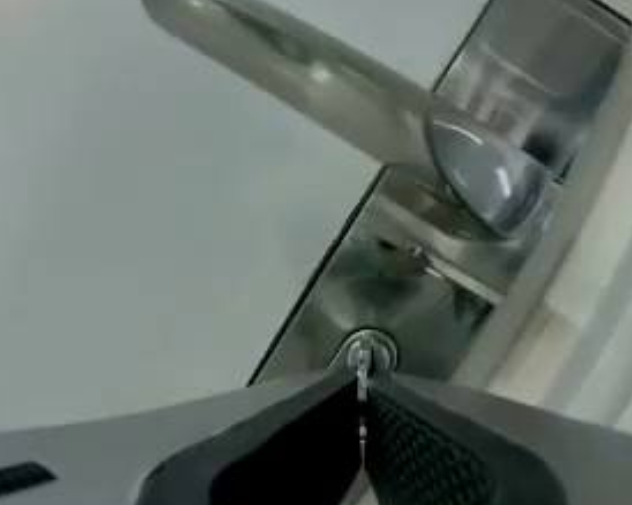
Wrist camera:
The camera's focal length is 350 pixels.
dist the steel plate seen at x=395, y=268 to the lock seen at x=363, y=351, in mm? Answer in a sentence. The distance separating the steel plate seen at x=395, y=268 and the lock seen at x=363, y=351 is roughly 34 millimeters.
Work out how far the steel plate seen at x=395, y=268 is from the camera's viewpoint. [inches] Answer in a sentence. The camera sees the steel plate seen at x=395, y=268 at a depth of 5.0 inches.
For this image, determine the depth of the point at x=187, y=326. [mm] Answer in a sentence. From the viewpoint of this photo, the point at x=187, y=326 is 160 millimeters away.
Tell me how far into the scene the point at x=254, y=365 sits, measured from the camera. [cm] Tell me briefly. The point at x=254, y=365 sits 15.3 centimeters from the camera.
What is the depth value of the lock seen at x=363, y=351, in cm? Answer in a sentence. The lock seen at x=363, y=351 appears at a camera distance of 13.2 centimeters.
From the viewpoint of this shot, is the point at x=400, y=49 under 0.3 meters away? yep
